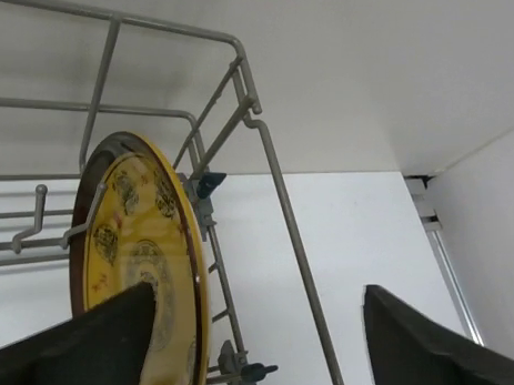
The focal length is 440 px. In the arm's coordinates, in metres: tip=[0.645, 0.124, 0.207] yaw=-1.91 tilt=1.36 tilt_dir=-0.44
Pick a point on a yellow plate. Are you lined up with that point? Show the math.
Yellow plate: pixel (142, 236)
Spot straight below the gripper: (150, 375)
Offset right in the picture ≈ -0.033 m
Offset up in the picture ≈ 0.045 m
Picture right, in the arm's axes = (cos(yaw), sin(yaw)) = (cos(-1.91), sin(-1.91)) = (-0.333, -0.943)
Picture up, in the arm's axes = (-sin(yaw), cos(yaw)) = (0.943, -0.333)
Move = offset right × picture right + offset up × picture up = -0.033 × (-0.333, -0.943) + 0.045 × (0.943, -0.333) = (0.053, 0.016) m
Goal = tip + move = (0.645, 0.124) + (0.053, 0.016) = (0.698, 0.140) m
Distance to move = √(0.053² + 0.016²) = 0.055 m
Lined up (within 0.02 m)? 0.055 ≥ 0.02, so no
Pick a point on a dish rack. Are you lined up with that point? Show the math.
Dish rack: pixel (201, 155)
Spot straight below the gripper: (150, 375)
Offset right in the picture ≈ -0.005 m, after correcting for the viewing angle (in raw pixels, the point is right of the landing spot)
Offset up in the picture ≈ 0.115 m
Picture right, in the arm's axes = (cos(yaw), sin(yaw)) = (cos(-1.91), sin(-1.91)) = (-0.333, -0.943)
Picture up, in the arm's axes = (-sin(yaw), cos(yaw)) = (0.943, -0.333)
Move = offset right × picture right + offset up × picture up = -0.005 × (-0.333, -0.943) + 0.115 × (0.943, -0.333) = (0.110, -0.034) m
Goal = tip + move = (0.645, 0.124) + (0.110, -0.034) = (0.755, 0.090) m
Distance to move = √(0.110² + (-0.034)²) = 0.115 m
Lined up (within 0.02 m)? 0.115 ≥ 0.02, so no
